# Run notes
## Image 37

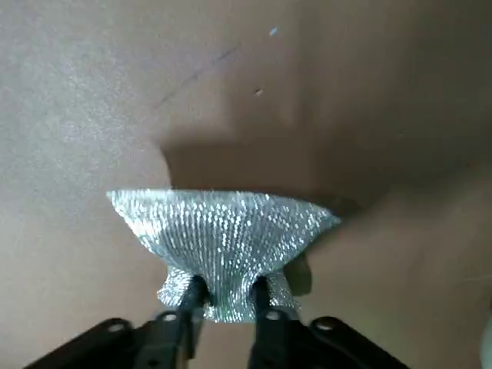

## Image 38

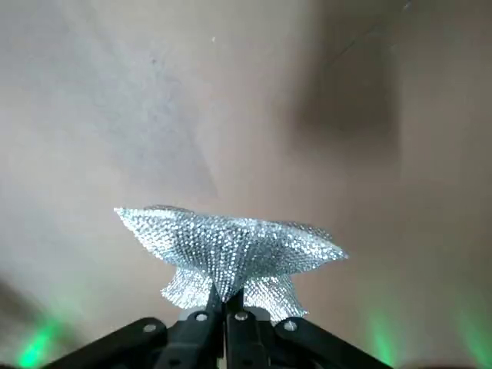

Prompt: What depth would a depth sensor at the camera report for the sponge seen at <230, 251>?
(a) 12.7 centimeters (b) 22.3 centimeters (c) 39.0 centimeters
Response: a

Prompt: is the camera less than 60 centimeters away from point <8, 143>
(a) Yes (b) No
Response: a

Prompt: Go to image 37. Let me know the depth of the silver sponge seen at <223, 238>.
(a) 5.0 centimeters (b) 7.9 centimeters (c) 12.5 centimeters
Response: c

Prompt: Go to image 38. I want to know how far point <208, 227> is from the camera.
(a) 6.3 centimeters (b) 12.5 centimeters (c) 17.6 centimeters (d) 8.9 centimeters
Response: b

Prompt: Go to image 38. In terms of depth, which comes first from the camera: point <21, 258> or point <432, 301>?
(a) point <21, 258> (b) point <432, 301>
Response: b

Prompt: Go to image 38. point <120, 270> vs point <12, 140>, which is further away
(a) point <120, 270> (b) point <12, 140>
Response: a

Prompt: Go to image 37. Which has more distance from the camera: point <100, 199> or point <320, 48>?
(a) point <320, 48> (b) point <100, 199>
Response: b

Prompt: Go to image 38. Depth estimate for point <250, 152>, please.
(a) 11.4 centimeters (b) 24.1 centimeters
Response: b

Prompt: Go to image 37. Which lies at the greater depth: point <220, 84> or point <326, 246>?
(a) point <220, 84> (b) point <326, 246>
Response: b

